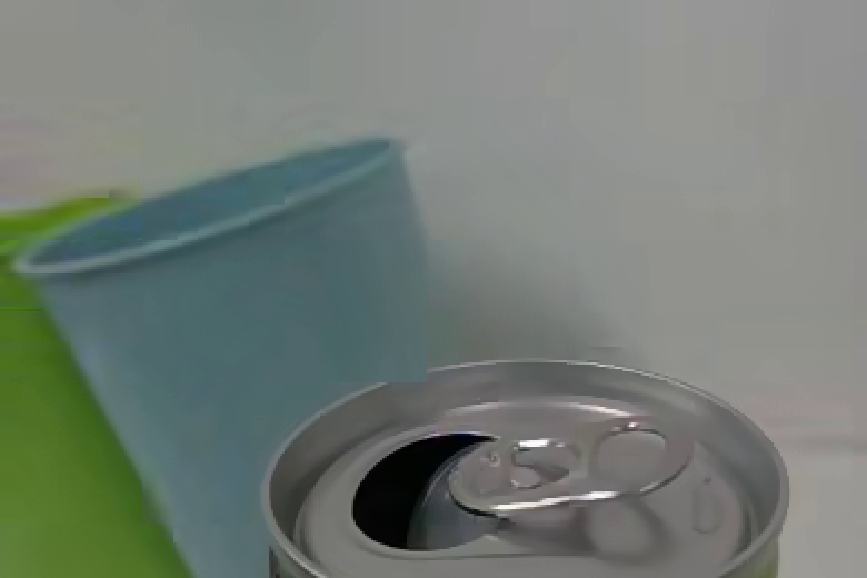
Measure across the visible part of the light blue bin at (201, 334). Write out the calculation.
Actual span: about 13.7 cm
Edges: (140, 472), (426, 317)
Apparent span = sqrt((426 - 140)^2 + (472 - 317)^2) = 325 px
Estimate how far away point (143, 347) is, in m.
0.321
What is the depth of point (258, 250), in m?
0.309
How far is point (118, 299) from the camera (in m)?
0.311
